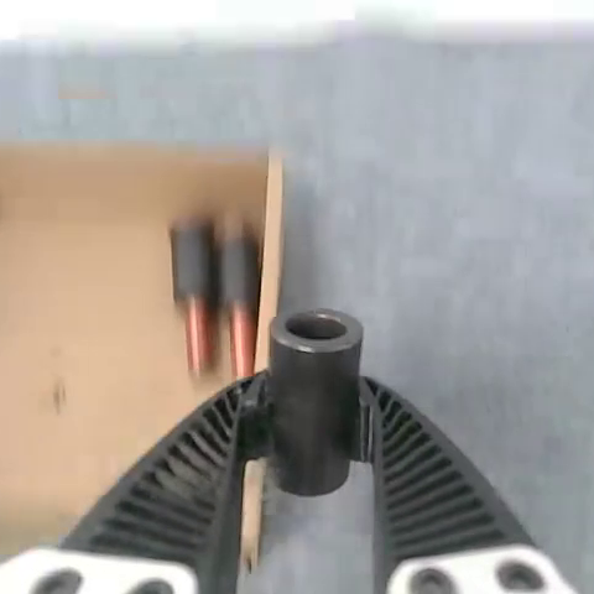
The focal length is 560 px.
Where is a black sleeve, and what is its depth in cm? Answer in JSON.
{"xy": [314, 371], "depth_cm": 11.2}
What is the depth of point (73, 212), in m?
0.302
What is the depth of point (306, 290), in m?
0.296
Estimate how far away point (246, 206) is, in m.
0.287
